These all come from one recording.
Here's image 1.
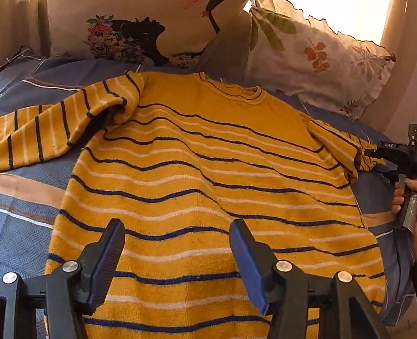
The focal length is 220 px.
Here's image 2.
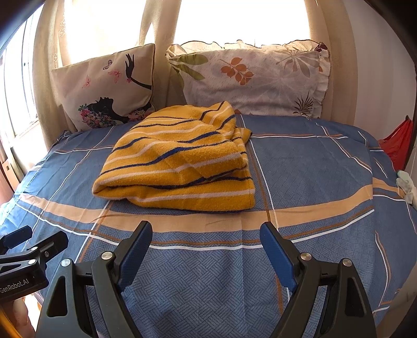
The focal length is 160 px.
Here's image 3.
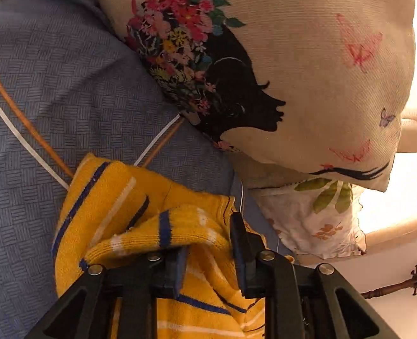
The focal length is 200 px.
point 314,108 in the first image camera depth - 0.507m
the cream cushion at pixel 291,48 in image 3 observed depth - 0.088m
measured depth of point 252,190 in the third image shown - 0.388m
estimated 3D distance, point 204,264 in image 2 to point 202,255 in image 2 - 0.010m
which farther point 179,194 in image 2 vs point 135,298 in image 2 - Point 179,194 in image 2
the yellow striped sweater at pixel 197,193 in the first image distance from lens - 0.196m
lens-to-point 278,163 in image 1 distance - 0.300m
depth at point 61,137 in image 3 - 0.100m
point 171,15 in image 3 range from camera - 0.097m
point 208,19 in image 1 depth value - 0.324m
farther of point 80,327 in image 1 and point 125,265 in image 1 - Point 125,265 in image 1
